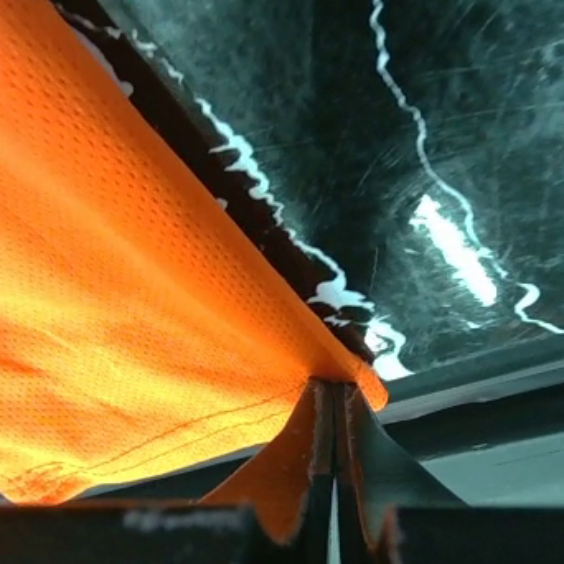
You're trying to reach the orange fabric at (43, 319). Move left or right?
The orange fabric at (43, 319)? left.

